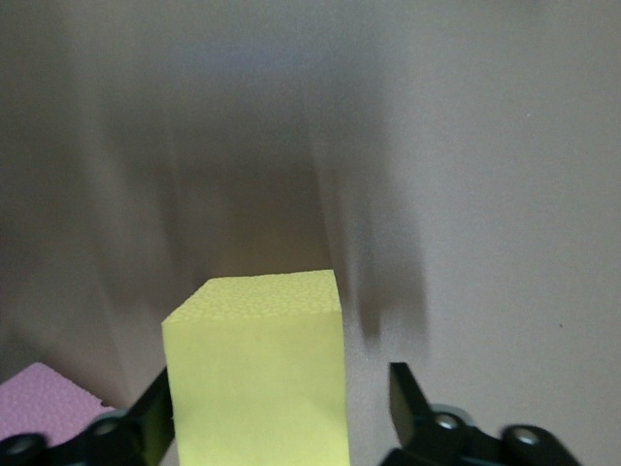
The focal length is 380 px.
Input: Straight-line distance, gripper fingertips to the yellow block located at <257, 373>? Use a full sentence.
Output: From the end effector fingertips to the yellow block located at <257, 373> it is 5.3 cm.
